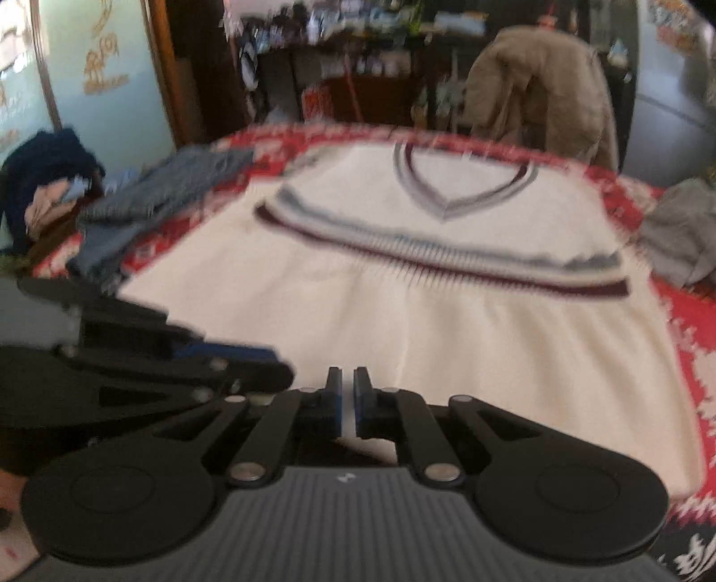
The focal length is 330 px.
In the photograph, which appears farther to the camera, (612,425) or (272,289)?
(272,289)

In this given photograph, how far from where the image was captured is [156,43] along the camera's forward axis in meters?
1.173

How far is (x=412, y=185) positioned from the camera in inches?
13.98

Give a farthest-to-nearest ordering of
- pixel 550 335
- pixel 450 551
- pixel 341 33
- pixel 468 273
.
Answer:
pixel 341 33 → pixel 468 273 → pixel 550 335 → pixel 450 551

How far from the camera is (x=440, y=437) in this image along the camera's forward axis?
0.217 feet

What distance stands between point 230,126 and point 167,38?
0.924m

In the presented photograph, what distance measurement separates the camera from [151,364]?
108 millimetres

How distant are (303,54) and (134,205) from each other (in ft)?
7.501

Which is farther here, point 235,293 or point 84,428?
point 235,293

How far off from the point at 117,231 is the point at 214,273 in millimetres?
198

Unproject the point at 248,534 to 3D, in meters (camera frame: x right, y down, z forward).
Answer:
(-0.015, 0.037, 0.040)

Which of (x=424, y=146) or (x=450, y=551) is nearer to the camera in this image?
(x=450, y=551)

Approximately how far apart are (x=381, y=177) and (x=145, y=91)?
1.708 m

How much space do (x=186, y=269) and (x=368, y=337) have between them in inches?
6.76

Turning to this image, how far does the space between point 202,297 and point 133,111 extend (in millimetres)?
1723

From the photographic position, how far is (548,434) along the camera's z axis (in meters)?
0.060

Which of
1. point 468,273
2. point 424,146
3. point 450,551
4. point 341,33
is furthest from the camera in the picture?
point 341,33

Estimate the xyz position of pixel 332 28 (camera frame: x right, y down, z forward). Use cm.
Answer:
(-6.6, -149.8, 144.0)

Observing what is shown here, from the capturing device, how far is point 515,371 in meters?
0.165

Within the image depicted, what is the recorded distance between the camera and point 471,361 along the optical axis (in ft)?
0.572

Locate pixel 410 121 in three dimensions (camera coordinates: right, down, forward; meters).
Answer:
(0.355, -0.928, 1.600)

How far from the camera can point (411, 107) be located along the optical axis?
1.545 metres

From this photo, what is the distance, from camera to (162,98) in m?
1.394
